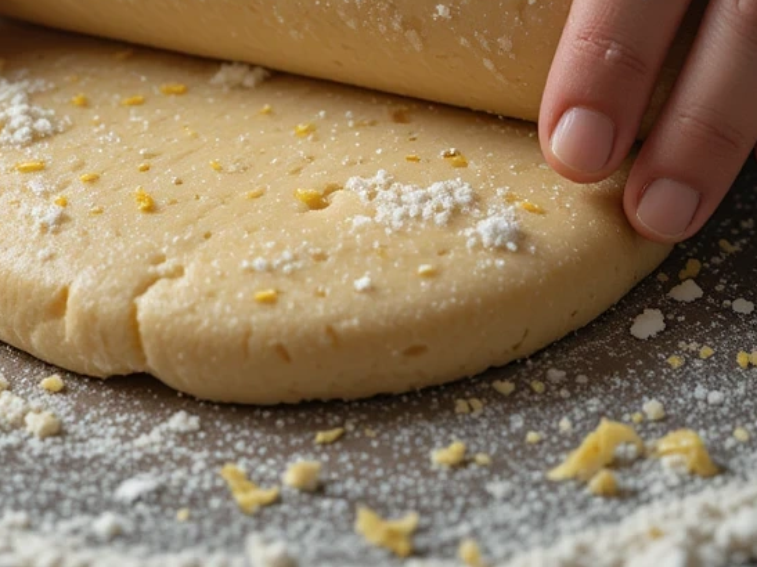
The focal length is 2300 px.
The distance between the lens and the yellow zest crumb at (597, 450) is 17 inches.
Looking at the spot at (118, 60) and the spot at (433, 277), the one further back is the spot at (118, 60).
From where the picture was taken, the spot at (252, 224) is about 18 inches away.
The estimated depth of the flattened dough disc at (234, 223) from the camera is 18 inches.
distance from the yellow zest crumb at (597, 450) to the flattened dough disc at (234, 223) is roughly 3 inches
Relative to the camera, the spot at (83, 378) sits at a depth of 18 inches.
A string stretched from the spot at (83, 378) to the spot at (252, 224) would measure 2 inches.
